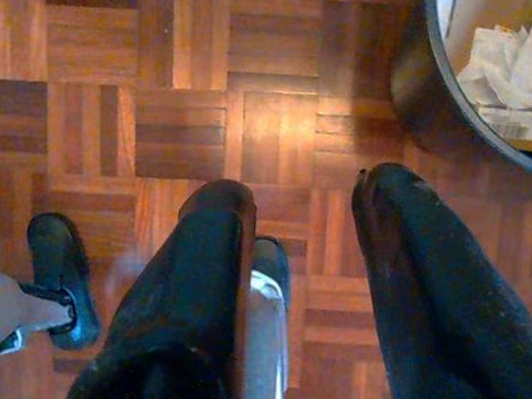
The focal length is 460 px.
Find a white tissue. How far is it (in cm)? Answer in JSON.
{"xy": [518, 70], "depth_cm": 47.7}
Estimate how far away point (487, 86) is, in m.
0.481
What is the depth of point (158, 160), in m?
0.645
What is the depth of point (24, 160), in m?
0.646
